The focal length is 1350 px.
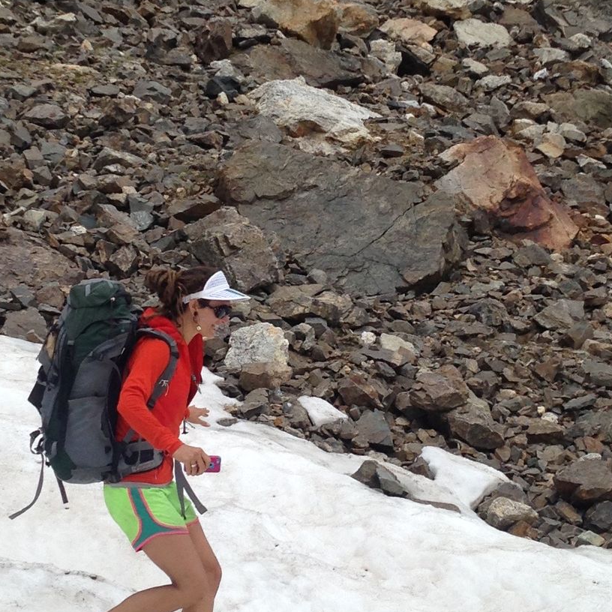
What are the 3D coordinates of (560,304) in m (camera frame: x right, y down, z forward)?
(1.77, -0.02, 9.59)

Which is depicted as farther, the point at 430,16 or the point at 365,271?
the point at 430,16

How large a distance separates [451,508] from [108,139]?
14.6 feet

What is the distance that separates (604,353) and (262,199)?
8.89 ft

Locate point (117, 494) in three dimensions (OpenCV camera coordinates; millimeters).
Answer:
(-711, 706, 5100)

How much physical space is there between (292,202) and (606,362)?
258 centimetres

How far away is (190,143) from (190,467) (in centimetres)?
622

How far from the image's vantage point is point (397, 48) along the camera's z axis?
1235cm

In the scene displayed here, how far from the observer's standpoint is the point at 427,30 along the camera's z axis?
41.4 feet

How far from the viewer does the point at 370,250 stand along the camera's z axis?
9835 millimetres

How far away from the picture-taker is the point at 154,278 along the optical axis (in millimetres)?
4957

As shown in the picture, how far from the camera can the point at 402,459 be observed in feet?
27.1

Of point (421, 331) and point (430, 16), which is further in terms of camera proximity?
point (430, 16)

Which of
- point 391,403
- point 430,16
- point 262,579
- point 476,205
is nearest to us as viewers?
point 262,579

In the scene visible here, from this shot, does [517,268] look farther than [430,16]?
No

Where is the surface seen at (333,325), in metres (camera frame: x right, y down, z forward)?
(0.18, 0.13, 9.28)

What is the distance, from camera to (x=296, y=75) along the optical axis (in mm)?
11677

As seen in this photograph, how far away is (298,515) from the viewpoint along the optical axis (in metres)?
7.43

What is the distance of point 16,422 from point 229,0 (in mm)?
6116

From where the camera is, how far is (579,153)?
1139 centimetres

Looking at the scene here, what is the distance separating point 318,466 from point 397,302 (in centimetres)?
199

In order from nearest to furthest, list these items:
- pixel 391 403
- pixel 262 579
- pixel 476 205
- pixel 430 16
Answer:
1. pixel 262 579
2. pixel 391 403
3. pixel 476 205
4. pixel 430 16

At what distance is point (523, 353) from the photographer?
9222 millimetres
